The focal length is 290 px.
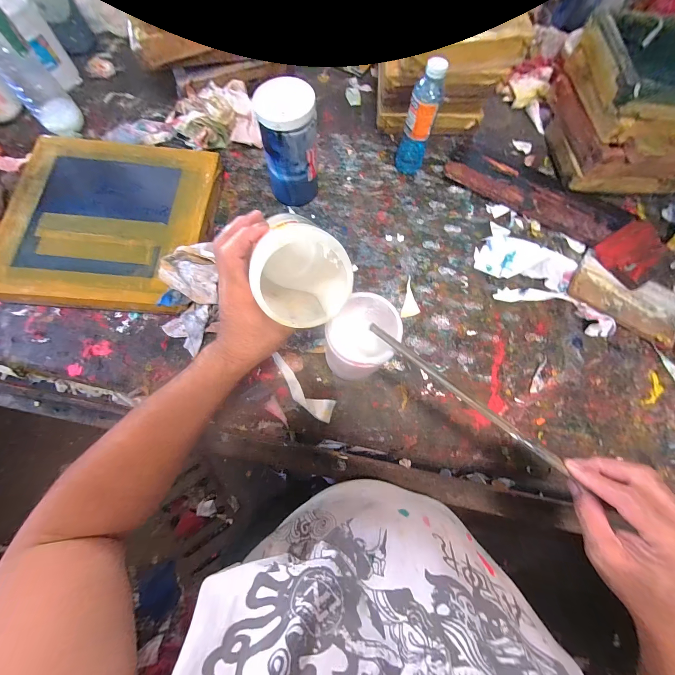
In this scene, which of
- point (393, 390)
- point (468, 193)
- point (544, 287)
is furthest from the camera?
point (468, 193)

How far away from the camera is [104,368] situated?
0.485m

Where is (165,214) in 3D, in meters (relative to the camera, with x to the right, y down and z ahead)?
(-0.310, -0.222, 0.516)

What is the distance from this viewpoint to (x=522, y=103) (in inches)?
27.24

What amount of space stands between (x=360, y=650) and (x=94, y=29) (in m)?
1.311

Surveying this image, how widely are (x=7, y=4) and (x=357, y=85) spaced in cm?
69.8

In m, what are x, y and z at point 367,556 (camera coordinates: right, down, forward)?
(0.030, 0.217, 0.284)

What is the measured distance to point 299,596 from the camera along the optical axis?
0.719 feet

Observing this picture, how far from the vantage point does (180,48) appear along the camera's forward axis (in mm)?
591

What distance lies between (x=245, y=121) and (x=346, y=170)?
232 mm

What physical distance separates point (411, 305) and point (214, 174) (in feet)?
1.509

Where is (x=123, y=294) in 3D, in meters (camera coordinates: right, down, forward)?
(-0.353, -0.071, 0.473)

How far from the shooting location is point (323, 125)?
66.5 centimetres

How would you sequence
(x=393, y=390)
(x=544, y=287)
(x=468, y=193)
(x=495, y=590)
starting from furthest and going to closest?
1. (x=468, y=193)
2. (x=544, y=287)
3. (x=393, y=390)
4. (x=495, y=590)

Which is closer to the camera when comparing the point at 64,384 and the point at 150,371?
the point at 150,371

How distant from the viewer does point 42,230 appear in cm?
49.6

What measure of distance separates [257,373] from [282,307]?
210 millimetres

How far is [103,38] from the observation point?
2.461 ft

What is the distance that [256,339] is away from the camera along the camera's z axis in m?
0.321

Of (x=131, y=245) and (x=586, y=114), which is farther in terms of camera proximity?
(x=586, y=114)

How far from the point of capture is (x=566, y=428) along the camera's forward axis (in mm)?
476

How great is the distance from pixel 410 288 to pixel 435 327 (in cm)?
8.6

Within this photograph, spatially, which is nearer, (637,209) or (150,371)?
(150,371)
